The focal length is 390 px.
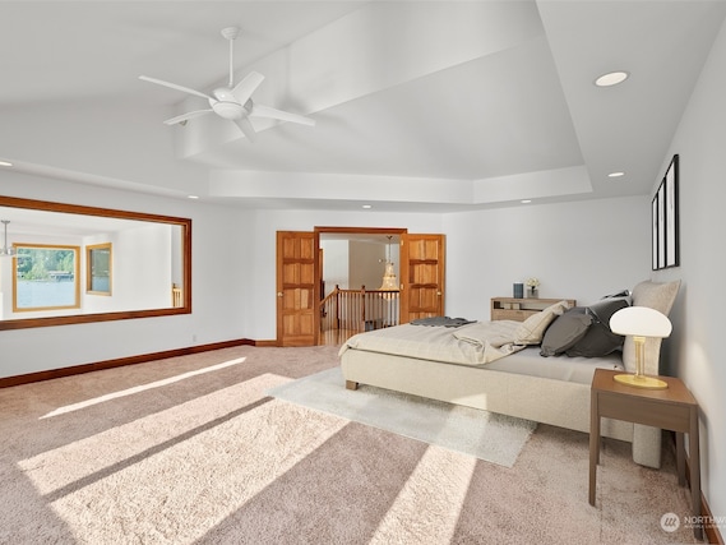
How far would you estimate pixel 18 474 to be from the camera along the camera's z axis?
7.54ft

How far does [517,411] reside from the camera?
307cm

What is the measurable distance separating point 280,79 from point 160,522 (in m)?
3.63

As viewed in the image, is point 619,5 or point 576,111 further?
point 576,111

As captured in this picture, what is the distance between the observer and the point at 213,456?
2.57m

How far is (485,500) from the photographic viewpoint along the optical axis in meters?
2.13

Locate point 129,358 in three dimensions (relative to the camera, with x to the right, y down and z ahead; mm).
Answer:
(-3197, 1169, 5146)

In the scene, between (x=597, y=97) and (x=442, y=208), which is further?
(x=442, y=208)

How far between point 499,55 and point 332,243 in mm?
9894

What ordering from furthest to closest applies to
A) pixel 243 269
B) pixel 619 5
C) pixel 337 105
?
pixel 243 269 > pixel 337 105 > pixel 619 5

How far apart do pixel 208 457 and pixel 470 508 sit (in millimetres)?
1673

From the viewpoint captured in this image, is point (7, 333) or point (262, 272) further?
point (262, 272)

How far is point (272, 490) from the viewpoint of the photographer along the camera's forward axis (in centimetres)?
217

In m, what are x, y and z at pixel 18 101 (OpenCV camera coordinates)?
(-3.30, -1.63, 3.55)

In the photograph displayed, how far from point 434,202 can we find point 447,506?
4672 millimetres

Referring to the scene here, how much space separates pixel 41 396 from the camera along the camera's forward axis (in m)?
3.78

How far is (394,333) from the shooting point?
4.07 m

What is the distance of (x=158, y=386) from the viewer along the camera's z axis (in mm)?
4161

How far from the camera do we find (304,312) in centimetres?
675

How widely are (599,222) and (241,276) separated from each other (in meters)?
5.74

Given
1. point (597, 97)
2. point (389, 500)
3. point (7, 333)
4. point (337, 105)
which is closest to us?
point (389, 500)

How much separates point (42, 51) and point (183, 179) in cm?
239

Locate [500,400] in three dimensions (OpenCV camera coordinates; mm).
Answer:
(1104, 1027, 3155)
